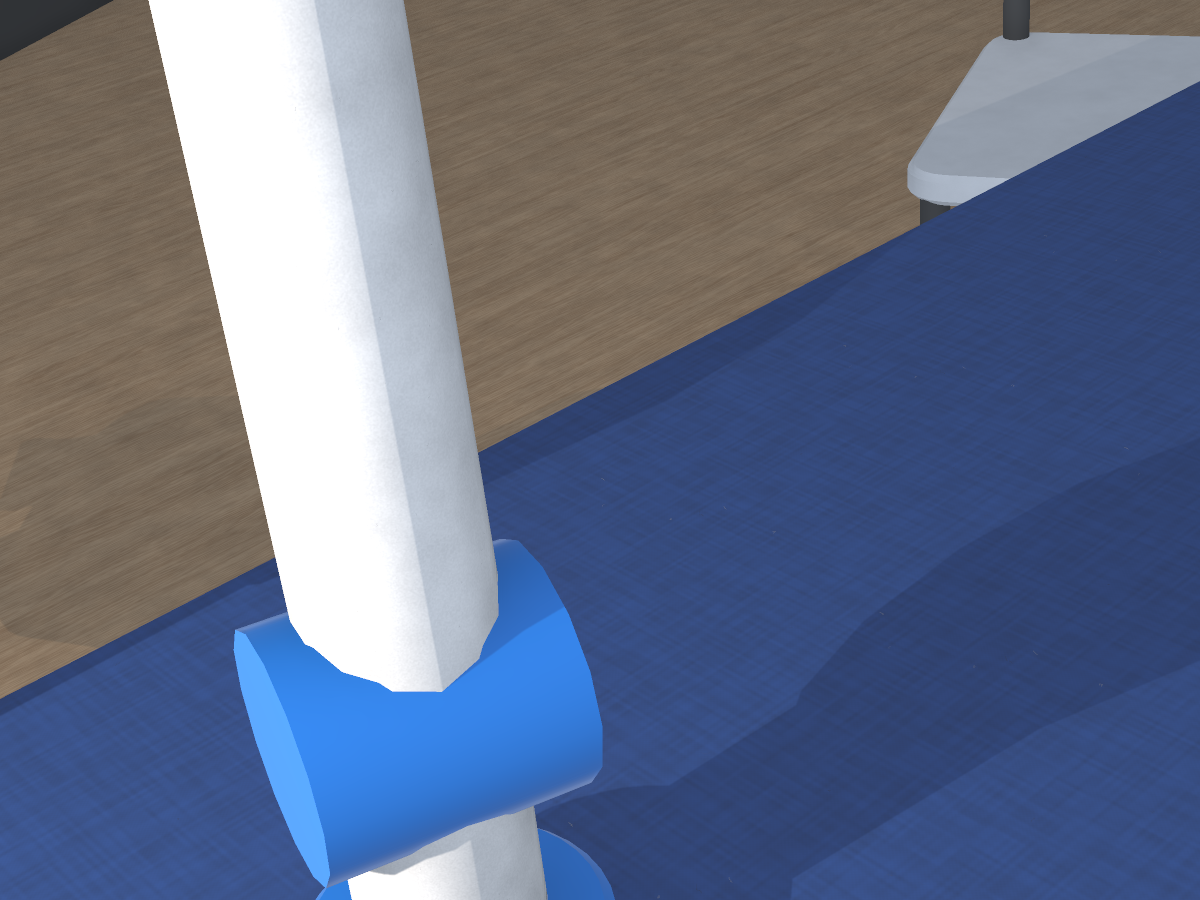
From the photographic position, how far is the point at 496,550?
0.624 meters

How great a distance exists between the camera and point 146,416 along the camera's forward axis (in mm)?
2477

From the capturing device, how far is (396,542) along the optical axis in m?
0.558

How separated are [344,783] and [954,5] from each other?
129.81 inches

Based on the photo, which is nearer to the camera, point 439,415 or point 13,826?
point 439,415

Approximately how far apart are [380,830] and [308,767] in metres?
0.034

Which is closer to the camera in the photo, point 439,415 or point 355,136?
point 355,136

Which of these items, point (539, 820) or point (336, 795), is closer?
point (336, 795)

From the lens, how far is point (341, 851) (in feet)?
1.910

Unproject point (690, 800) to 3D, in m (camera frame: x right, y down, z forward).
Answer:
(0.037, 0.142, 0.768)

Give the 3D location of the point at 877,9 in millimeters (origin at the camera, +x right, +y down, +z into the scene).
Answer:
(537, -853, 3662)

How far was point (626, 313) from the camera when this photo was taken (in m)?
2.603

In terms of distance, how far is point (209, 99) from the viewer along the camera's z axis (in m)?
0.498

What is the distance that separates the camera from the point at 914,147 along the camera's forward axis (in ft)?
9.928

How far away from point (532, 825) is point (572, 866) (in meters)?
0.055

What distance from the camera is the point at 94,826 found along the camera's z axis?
0.791m

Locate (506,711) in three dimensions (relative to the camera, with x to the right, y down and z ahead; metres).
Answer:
(-0.029, 0.082, 0.591)

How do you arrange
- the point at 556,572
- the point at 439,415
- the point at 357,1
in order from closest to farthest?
the point at 357,1
the point at 439,415
the point at 556,572

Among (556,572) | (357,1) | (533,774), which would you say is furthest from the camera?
(556,572)

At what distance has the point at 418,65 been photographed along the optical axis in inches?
143.36

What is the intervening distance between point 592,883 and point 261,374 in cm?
24.6

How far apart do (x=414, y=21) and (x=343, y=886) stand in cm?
338.0

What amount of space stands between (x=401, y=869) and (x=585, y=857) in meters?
0.098
